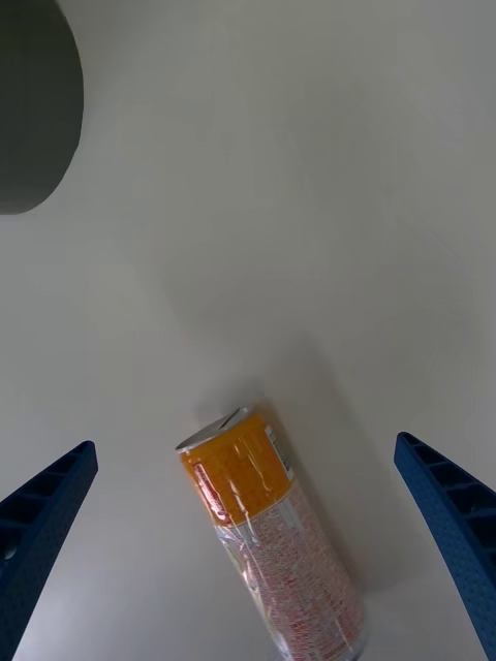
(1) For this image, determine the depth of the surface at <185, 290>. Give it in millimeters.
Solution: 253
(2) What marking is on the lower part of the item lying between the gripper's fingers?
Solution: It is covered in rows of tiny reddish print on a pale background.
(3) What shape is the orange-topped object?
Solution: It is a long cylinder with a flat round end.
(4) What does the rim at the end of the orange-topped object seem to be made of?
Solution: Silvery metal
